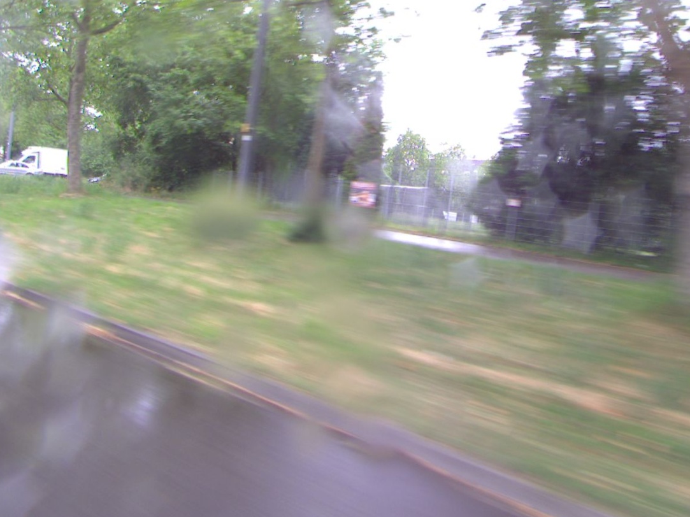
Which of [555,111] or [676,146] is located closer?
[676,146]

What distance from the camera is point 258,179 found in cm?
3115

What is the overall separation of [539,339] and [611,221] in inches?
434

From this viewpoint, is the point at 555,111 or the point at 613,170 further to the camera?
the point at 555,111

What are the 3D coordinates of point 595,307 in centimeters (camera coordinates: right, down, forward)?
(310, 59, 751)

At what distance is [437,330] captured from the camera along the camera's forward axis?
21.6 ft

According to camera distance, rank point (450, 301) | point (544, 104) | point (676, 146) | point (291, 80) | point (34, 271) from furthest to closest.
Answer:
point (291, 80), point (544, 104), point (676, 146), point (34, 271), point (450, 301)

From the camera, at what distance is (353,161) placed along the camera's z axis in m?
24.0

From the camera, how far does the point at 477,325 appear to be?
684cm

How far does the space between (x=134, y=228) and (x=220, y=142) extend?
15.9m

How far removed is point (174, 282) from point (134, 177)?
26.1 meters

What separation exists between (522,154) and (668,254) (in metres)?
5.51

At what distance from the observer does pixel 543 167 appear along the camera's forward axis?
1662 cm

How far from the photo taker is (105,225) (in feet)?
47.9

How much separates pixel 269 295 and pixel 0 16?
22.3 metres

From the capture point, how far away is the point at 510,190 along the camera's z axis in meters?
18.6

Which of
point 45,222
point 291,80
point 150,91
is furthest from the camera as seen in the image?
point 150,91

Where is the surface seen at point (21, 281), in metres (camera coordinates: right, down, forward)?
(-3.96, 0.25, 8.42)

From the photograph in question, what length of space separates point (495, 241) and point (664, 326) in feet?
40.3

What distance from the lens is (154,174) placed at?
32.9 meters

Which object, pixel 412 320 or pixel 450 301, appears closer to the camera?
pixel 412 320

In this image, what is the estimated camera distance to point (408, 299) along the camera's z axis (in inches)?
314

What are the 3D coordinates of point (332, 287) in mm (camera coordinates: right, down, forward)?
(-158, 379, 8787)
